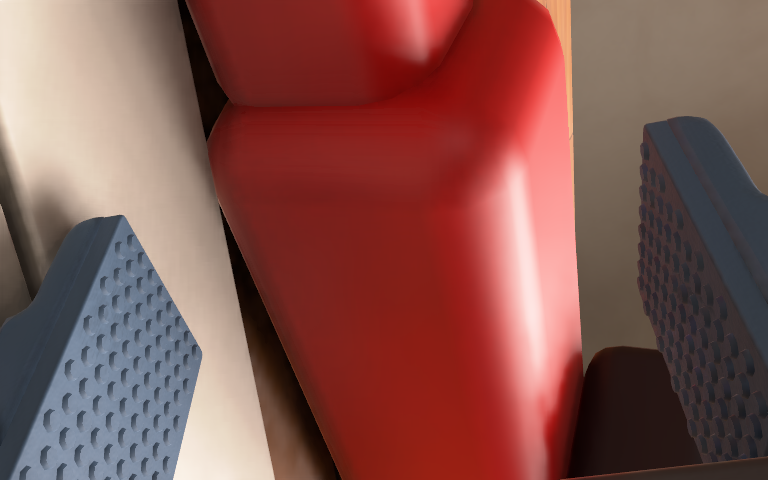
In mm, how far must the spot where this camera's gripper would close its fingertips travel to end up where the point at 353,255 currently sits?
26

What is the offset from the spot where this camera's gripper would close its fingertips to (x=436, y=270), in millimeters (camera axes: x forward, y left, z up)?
(20, -9, -4)

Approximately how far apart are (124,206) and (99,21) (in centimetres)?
3.3

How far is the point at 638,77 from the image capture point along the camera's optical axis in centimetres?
245.4

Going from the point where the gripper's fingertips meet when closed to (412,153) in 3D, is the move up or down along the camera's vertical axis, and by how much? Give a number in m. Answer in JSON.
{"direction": "up", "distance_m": 0.019}

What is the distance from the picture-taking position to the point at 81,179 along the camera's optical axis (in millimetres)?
128

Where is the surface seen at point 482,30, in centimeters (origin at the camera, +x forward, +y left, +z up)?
(16.0, -2.2, 4.6)

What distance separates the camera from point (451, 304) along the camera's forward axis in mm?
157

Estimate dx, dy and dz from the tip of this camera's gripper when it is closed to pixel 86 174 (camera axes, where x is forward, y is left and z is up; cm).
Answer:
(-0.3, 5.4, 1.4)

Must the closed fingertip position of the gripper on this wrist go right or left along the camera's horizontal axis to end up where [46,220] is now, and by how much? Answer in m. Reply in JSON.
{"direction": "left", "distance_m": 0.058}

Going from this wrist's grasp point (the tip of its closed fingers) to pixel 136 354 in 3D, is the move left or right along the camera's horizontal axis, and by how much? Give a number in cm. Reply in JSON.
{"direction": "left", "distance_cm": 4.3}

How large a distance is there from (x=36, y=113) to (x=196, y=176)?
0.042m

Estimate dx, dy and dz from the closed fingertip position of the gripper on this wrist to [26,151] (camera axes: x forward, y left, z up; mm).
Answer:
(-14, 59, 17)

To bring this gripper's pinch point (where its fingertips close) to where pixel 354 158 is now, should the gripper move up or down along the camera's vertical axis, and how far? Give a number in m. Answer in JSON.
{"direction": "up", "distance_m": 0.018}

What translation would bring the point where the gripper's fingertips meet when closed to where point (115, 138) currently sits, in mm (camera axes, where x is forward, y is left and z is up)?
(3, 51, 21)

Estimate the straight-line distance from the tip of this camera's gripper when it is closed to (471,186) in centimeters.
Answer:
2.1

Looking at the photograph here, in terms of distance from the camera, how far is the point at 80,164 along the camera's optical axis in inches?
5.02

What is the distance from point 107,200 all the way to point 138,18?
3.5cm

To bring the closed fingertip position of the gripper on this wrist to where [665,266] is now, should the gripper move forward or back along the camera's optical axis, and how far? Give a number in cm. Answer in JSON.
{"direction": "back", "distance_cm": 1.8}

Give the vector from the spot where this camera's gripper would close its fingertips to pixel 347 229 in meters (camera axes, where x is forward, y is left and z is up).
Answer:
(0.020, 0.009, 0.005)
